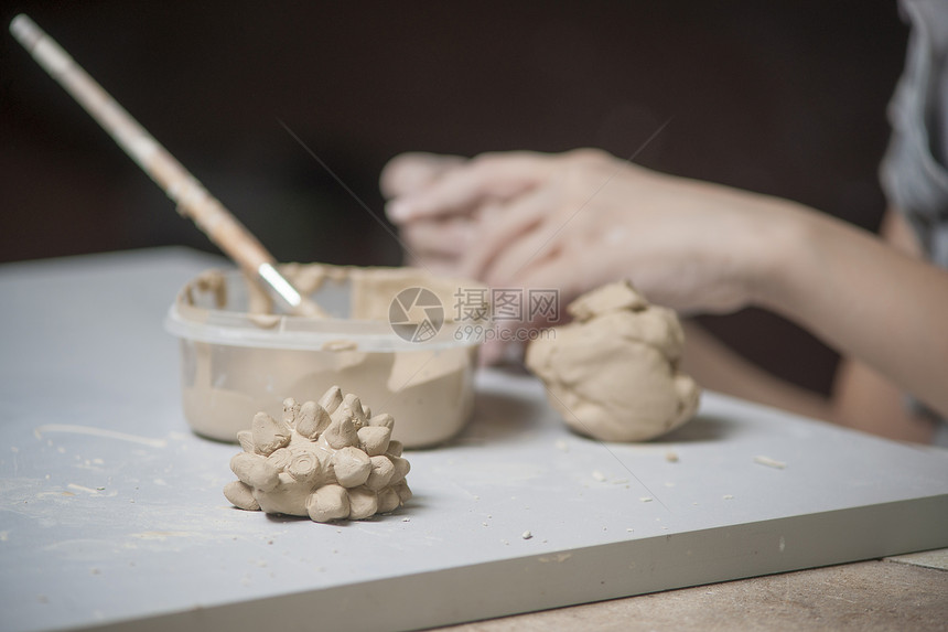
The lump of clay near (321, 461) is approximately 2.2 inches in width.
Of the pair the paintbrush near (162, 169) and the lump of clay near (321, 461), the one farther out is the paintbrush.
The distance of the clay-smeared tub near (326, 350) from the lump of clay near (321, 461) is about 2.7 inches.
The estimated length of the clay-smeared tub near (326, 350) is 4.2 inches.
